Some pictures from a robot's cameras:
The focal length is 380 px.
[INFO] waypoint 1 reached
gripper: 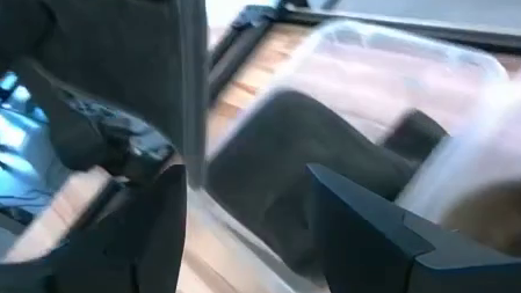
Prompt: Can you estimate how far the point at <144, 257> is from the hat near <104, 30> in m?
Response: Around 0.152 m, point to point.

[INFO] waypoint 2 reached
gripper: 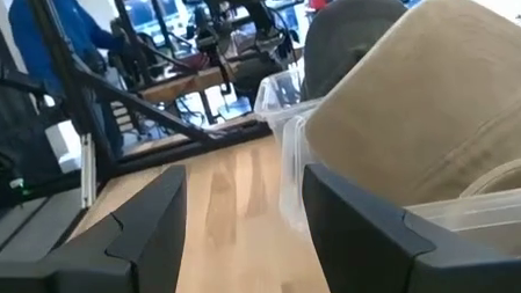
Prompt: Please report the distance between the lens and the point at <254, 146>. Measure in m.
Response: Close to 0.727 m.

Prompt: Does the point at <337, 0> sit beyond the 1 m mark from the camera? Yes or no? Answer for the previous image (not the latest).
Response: Yes

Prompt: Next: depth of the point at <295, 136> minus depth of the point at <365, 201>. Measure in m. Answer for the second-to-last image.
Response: Something like 0.260 m.

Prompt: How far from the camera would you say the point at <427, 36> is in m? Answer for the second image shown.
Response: About 0.208 m from the camera.

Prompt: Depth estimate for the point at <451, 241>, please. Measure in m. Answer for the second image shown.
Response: That's 0.068 m.

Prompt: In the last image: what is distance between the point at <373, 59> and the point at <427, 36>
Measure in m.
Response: That's roughly 0.029 m.

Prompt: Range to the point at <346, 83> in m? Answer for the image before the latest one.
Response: Somewhere near 0.556 m.

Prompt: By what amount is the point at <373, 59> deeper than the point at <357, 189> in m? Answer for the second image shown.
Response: Around 0.119 m, I think.

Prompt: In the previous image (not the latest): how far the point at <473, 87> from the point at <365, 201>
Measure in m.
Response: Around 0.464 m.

